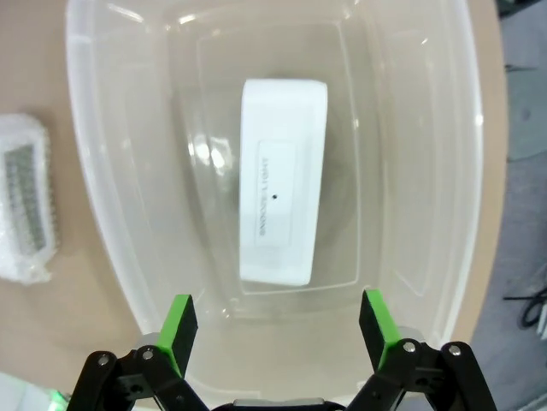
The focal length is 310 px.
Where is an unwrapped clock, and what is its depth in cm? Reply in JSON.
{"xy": [280, 202], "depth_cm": 18.4}
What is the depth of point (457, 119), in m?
0.15
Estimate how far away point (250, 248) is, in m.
0.20
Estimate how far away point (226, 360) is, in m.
0.33
